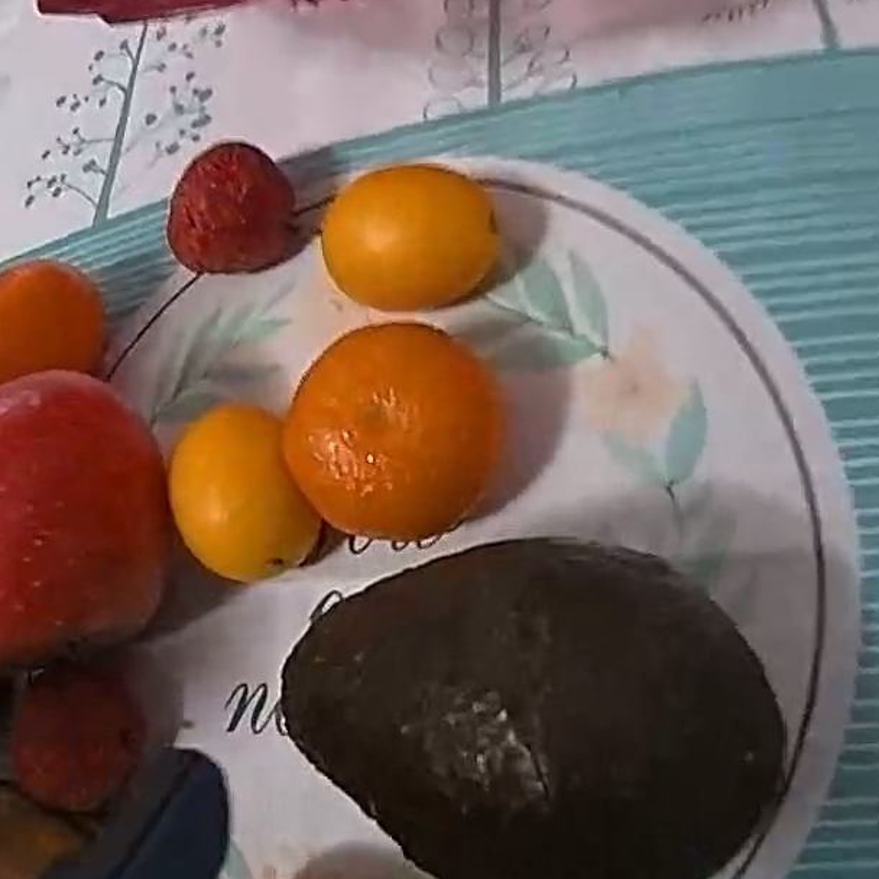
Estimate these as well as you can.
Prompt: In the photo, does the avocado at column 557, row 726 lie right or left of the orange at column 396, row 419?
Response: Right.

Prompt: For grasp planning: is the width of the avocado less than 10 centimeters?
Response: Yes.

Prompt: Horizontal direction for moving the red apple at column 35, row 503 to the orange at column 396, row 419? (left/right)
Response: Right.

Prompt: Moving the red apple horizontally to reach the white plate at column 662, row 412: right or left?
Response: Right.

